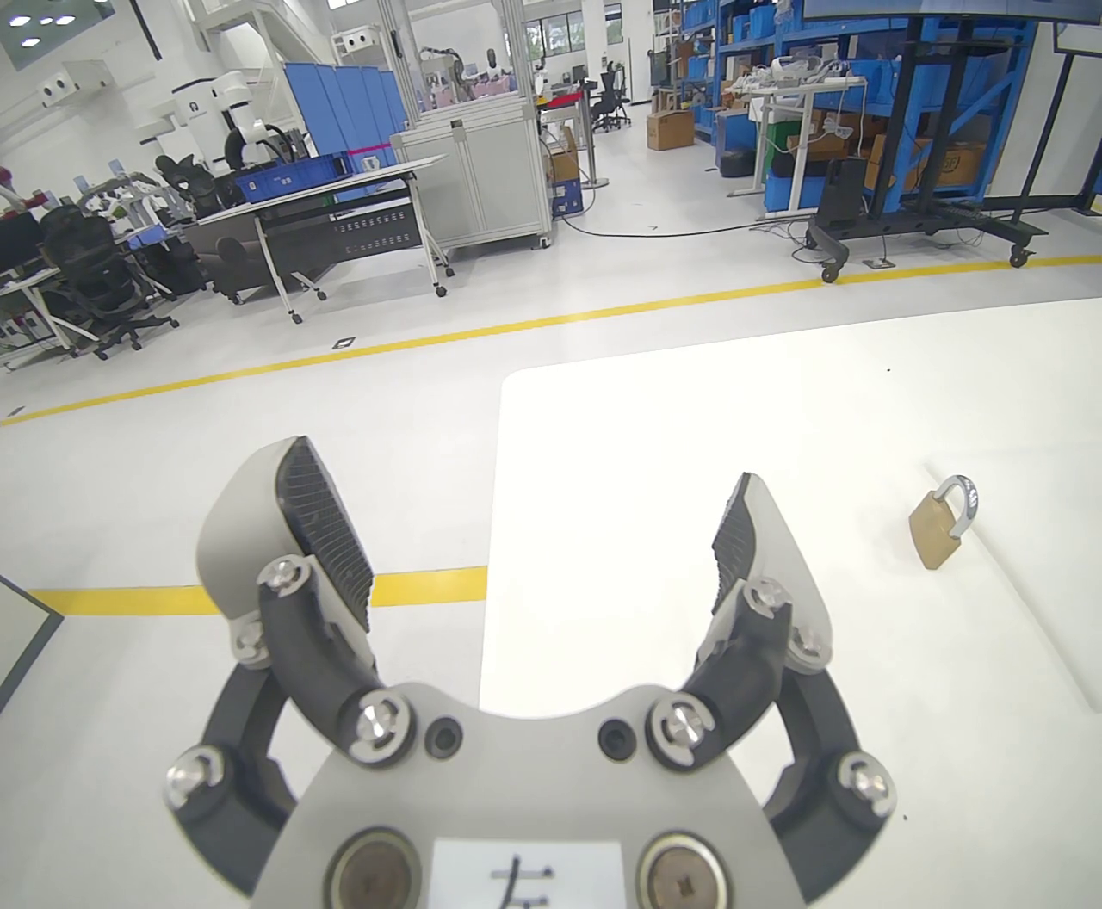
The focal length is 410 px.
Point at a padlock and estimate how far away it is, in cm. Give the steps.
Position in the image: (935, 534)
Opposite edges: (921, 500), (962, 536)
Size in the image = √((962 - 921)² + (536 - 500)²) = 55 px
Real size ≈ 3.4 cm
Distance = focal length · real size / size in the image = 410 · 3.4 / 55 = 25.3 cm
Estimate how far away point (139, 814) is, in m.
0.902
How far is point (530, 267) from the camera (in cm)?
272.7
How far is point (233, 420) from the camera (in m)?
2.073
